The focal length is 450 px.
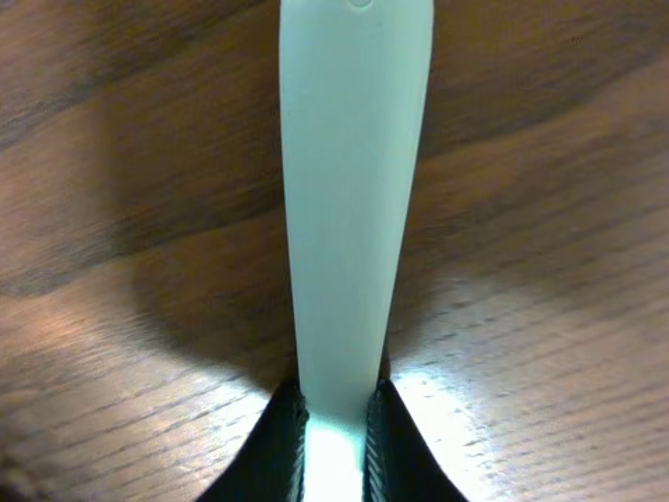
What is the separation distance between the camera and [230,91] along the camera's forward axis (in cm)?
7.4

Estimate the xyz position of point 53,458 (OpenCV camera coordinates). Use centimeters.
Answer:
(-6.5, 4.8, 10.4)

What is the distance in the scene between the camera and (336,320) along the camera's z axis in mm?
88

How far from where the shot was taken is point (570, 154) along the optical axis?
77mm

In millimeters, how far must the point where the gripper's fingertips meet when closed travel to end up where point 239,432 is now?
22

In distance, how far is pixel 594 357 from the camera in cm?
9.2

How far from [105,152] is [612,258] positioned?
0.094m

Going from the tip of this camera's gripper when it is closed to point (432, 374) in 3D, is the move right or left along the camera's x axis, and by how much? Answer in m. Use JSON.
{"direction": "right", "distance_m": 0.021}

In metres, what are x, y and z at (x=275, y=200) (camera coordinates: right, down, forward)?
(-0.011, -0.009, 0.081)

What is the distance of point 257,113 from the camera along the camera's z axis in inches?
2.96

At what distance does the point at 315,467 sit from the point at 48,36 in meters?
0.098

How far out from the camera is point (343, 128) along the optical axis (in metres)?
0.074

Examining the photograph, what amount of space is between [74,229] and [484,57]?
78 mm

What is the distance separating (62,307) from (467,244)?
0.080 meters

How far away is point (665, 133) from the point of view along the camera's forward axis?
76mm

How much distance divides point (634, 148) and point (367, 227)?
0.048m

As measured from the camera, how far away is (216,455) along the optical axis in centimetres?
10.3

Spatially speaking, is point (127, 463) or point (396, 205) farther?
point (127, 463)

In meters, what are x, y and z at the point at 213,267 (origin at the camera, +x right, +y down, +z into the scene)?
(-0.023, 0.003, 0.086)

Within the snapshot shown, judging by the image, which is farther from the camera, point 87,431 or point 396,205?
point 87,431

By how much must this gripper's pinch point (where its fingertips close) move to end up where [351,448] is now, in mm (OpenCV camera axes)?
(4, 9, 5)

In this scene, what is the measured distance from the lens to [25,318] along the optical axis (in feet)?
0.296

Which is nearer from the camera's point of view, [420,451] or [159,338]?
[420,451]
